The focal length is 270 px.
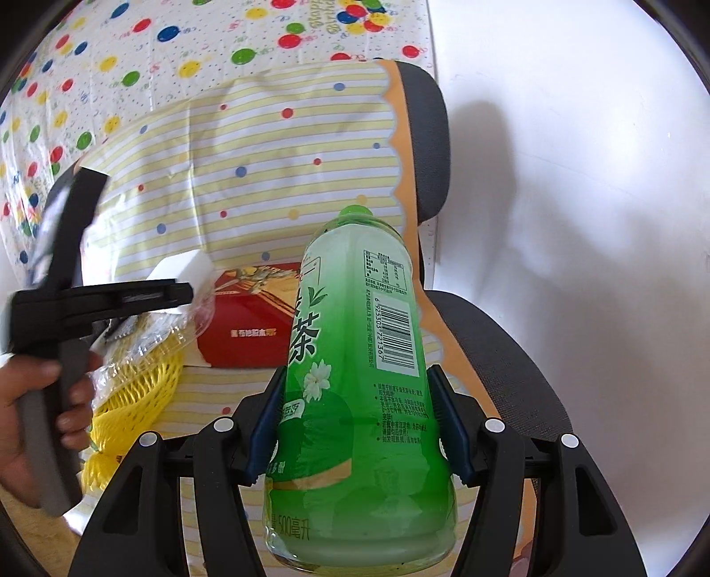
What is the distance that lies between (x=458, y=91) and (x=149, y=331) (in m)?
0.738

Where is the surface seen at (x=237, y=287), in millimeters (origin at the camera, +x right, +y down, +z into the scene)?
(-134, -16, 282)

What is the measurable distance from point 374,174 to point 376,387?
0.969 feet

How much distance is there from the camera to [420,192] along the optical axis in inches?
13.01

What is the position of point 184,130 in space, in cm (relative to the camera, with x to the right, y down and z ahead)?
(-22.9, -22.6, 25.1)

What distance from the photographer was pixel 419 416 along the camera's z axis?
88 millimetres

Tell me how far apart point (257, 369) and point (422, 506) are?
0.245m

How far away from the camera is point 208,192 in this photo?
291mm

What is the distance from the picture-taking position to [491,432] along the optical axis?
0.226 feet

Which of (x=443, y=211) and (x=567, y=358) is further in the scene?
(x=443, y=211)

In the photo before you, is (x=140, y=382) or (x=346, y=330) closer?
(x=346, y=330)

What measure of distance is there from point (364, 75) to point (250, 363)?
0.384m

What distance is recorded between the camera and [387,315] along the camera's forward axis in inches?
4.42

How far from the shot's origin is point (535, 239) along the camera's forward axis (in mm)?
446

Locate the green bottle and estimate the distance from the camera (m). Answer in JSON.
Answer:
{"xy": [355, 377], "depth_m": 0.090}

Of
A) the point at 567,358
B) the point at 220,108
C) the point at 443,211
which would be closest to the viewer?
the point at 220,108

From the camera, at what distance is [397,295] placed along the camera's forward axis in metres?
0.122

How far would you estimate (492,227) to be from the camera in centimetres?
55.5
